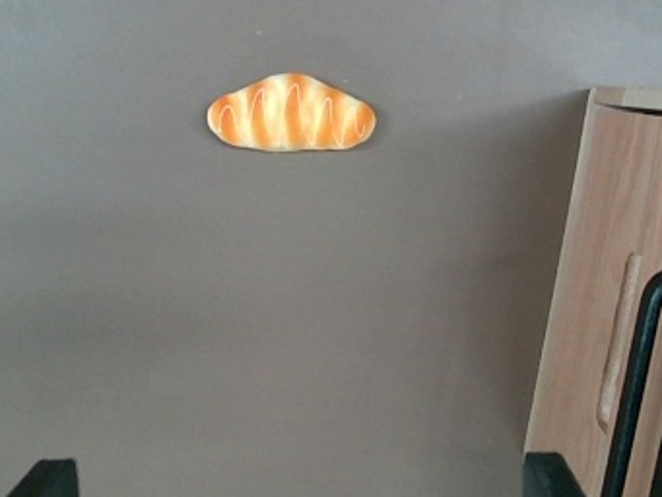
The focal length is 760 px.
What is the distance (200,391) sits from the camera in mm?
683

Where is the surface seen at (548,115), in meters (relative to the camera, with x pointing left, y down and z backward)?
(-0.184, -0.112, -0.623)

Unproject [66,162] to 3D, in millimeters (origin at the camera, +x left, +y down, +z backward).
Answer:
(225, -74, -644)

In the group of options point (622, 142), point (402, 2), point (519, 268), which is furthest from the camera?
point (519, 268)

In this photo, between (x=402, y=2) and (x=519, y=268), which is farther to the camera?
(x=519, y=268)

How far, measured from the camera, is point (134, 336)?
675 millimetres

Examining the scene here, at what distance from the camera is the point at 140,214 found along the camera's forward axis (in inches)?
25.65

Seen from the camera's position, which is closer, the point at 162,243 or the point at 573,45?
the point at 573,45

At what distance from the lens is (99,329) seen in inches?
26.55

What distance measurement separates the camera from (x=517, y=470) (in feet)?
2.267

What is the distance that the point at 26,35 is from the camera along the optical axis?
24.52 inches

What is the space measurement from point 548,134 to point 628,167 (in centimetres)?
11.6

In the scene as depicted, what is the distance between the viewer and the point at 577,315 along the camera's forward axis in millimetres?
595

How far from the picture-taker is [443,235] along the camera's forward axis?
647 mm

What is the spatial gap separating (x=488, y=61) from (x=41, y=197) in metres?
0.397

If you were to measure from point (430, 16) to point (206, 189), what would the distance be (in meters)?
0.237

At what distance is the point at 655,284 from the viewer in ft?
1.257

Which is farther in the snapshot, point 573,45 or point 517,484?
point 517,484

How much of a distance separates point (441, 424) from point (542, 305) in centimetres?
13.9

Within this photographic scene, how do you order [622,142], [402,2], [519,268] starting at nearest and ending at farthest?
1. [622,142]
2. [402,2]
3. [519,268]

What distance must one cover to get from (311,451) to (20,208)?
0.333 meters

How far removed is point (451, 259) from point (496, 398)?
0.134 meters

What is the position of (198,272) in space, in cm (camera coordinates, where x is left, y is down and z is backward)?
(11.4, 2.0, -66.0)
